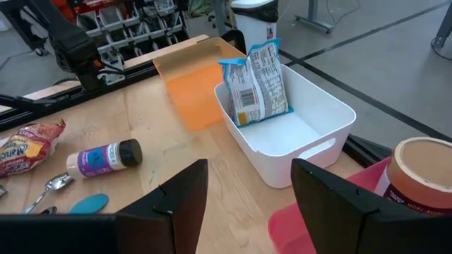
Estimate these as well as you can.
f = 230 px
[request] Which side of the white bin @ (x=304, y=134) would you tap to send it toward the middle of the picture, left or right?
1. right
2. left
[reply] 1
[request] Suppose a hand presses on the camera-view left side of the purple-labelled bottle @ (x=104, y=158) and shoves it sideways; will the purple-labelled bottle @ (x=104, y=158) go away from the gripper or toward the gripper?
1. toward the gripper
2. away from the gripper
[reply] 1
